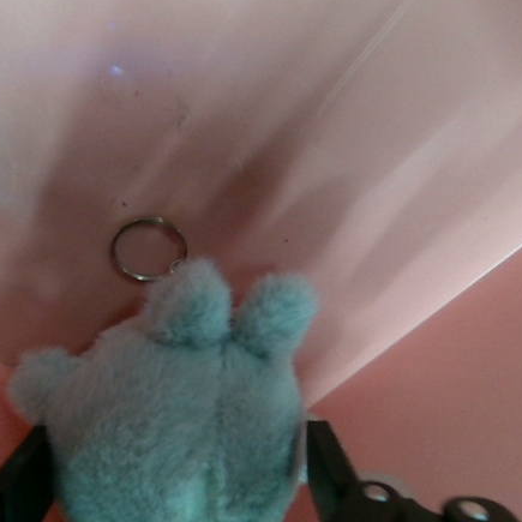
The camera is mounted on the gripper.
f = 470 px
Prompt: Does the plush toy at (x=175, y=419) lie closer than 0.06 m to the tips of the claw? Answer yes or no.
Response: yes

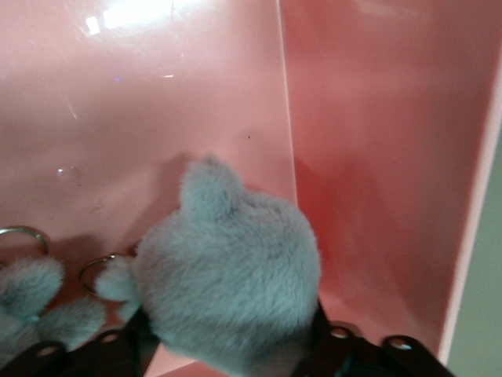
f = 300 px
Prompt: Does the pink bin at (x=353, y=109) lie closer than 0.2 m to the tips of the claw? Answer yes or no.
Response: yes

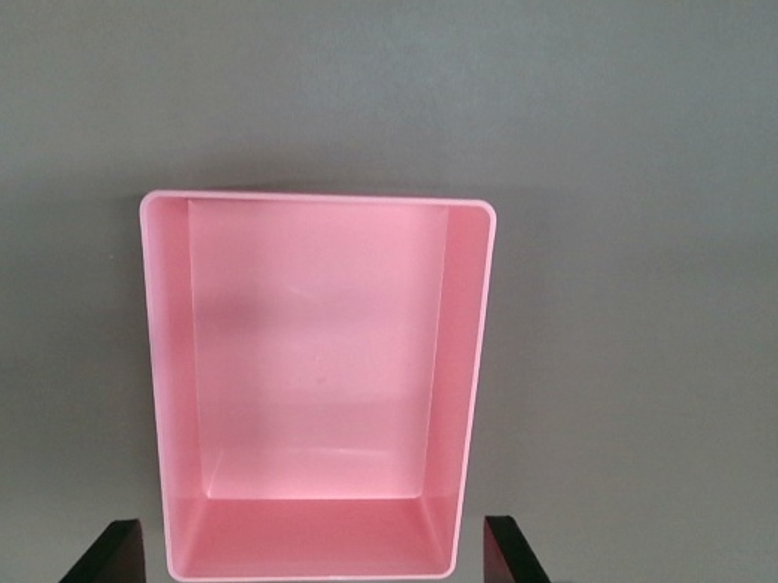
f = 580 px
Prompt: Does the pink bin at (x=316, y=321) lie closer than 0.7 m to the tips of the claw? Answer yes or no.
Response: yes

